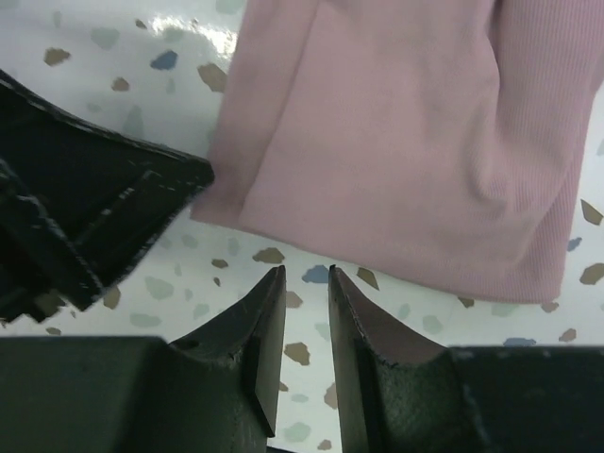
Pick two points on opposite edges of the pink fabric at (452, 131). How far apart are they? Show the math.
True span ≈ 19.8 cm
Opposite edges: (228, 86), (581, 158)
Span in the image = √((581 − 228)² + (158 − 86)²) = 360 px
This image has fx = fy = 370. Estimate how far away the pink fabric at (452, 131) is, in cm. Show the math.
Depth = focal length × true span ÷ span in the image = 370 × 19.8 ÷ 360 = 20.4 cm
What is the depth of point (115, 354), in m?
0.033
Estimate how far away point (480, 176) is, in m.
0.205
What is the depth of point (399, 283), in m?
0.228
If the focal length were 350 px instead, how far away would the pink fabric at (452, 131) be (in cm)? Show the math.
Depth = focal length × true span ÷ span in the image = 350 × 19.8 ÷ 360 = 19.2 cm
